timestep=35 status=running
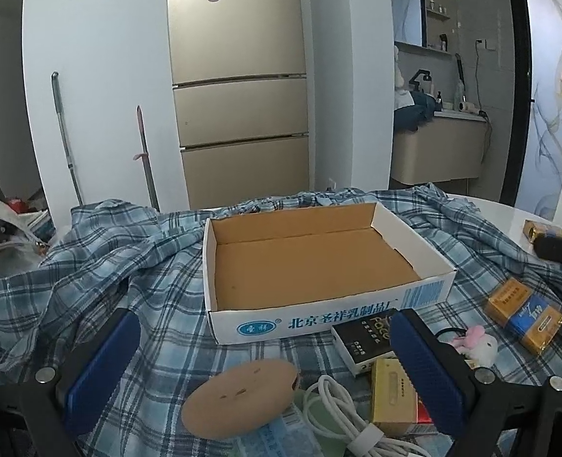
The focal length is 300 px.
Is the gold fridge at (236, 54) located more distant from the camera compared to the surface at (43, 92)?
No.

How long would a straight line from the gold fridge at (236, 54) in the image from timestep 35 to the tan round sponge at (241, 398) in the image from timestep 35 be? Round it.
113 cm.

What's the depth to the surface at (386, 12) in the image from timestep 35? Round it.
110 cm.

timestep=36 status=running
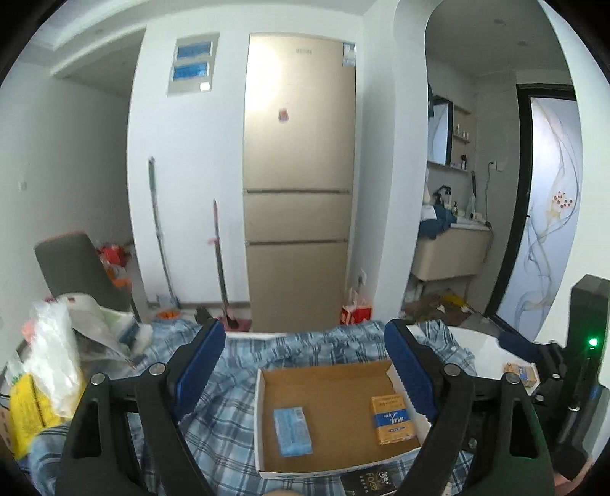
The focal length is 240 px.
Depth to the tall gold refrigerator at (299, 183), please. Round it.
104 cm.

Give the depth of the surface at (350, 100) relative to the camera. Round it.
91 cm.

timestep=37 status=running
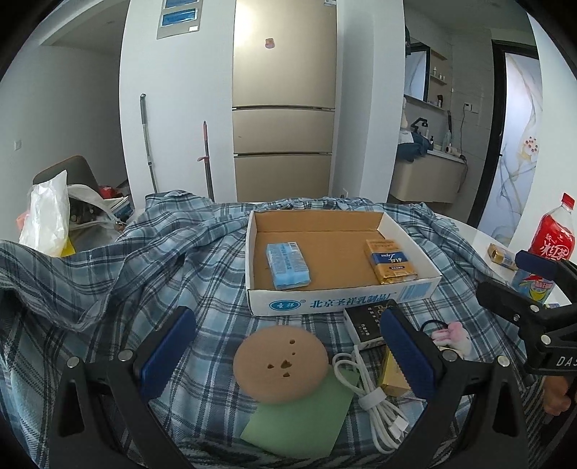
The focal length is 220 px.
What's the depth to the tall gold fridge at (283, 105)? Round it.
94 cm.

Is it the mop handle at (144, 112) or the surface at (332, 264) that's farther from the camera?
The mop handle at (144, 112).

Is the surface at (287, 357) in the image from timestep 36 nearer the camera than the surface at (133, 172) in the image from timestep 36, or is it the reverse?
The surface at (287, 357) in the image from timestep 36.

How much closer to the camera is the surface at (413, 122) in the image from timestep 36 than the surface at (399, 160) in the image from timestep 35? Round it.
46 cm.

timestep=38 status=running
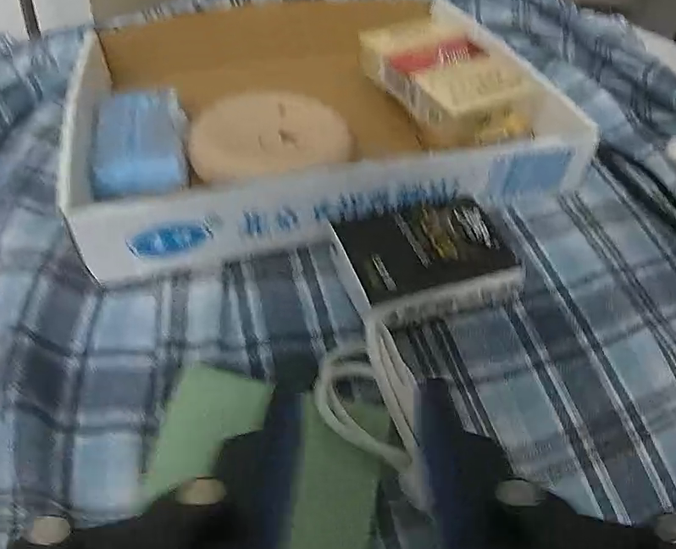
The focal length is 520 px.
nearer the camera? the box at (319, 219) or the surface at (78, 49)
The box at (319, 219).

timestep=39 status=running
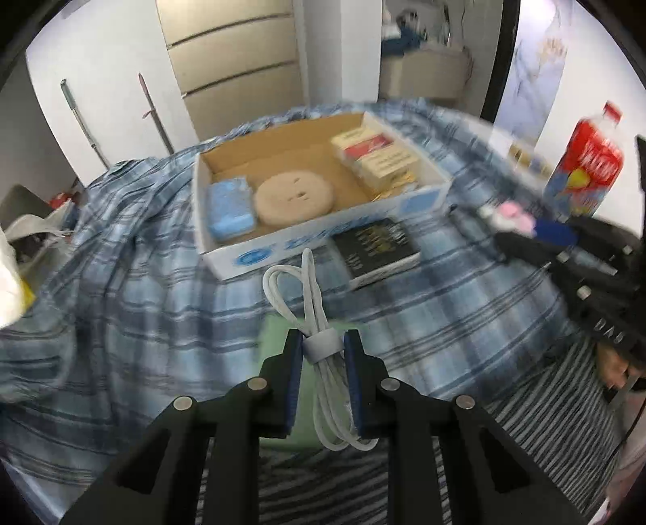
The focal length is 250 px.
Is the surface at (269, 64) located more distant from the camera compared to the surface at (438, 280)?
Yes.

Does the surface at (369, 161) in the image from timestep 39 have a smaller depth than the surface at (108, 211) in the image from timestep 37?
Yes.

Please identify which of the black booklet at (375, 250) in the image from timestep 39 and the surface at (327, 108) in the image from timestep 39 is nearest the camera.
The black booklet at (375, 250) in the image from timestep 39.

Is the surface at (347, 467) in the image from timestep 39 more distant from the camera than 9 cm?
Yes.

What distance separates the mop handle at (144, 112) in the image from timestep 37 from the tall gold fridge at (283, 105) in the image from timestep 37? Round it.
108 cm.

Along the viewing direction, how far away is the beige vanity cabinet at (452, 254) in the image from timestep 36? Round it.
142 cm.

